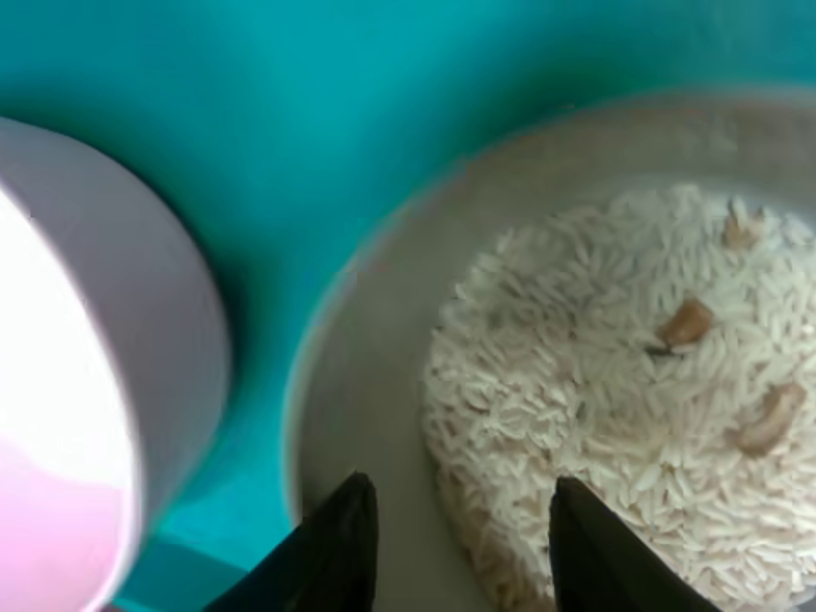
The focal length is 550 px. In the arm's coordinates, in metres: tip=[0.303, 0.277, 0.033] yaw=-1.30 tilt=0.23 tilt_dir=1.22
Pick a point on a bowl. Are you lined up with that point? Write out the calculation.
Bowl: pixel (41, 517)
Spot straight below the gripper: (483, 429)
Error right in the picture ≈ -0.115 m
Error up in the picture ≈ -0.034 m
Picture right, in the arm's axes = (cos(yaw), sin(yaw)) = (cos(-1.30), sin(-1.30)) = (0.267, -0.964)
Picture up, in the arm's axes = (-sin(yaw), cos(yaw)) = (0.964, 0.267)
Move = error right × picture right + error up × picture up = -0.115 × (0.267, -0.964) + (-0.034) × (0.964, 0.267) = (-0.063, 0.102) m
Goal = tip + move = (0.303, 0.277) + (-0.063, 0.102) = (0.240, 0.379) m
Distance to move = √((-0.063)² + 0.102²) = 0.120 m
Lined up (within 0.02 m)? 0.120 ≥ 0.02, so no
